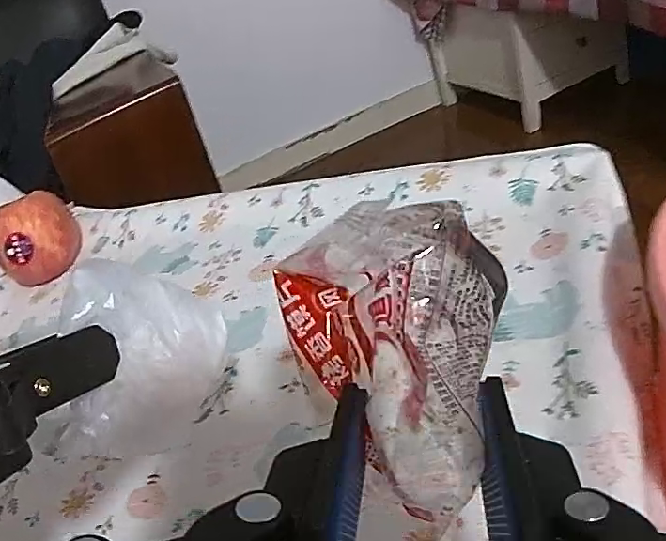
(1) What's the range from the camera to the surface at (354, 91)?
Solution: Around 1.63 meters.
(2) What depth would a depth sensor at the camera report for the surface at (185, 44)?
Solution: I'd say 1.36 meters.
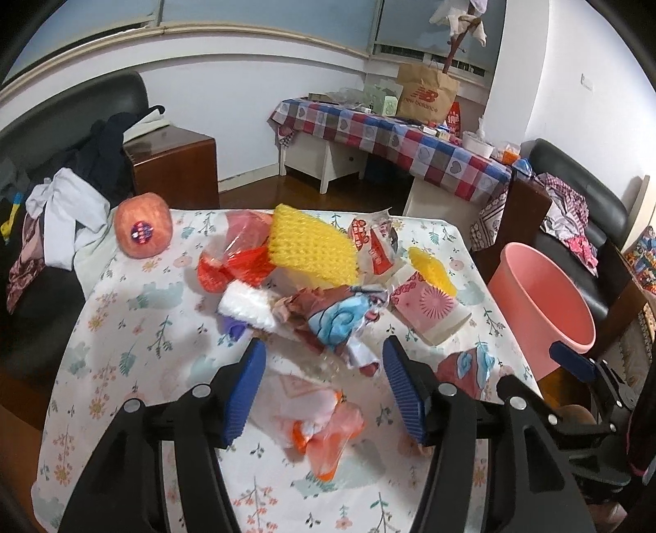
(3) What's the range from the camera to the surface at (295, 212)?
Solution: Around 0.19 meters.
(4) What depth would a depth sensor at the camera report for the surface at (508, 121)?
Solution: I'd say 0.99 meters.
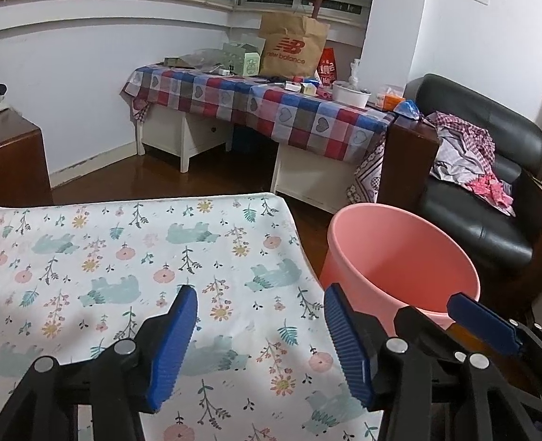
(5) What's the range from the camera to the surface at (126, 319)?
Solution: Around 0.24 meters.
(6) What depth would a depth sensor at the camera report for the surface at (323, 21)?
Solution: I'd say 1.46 meters.
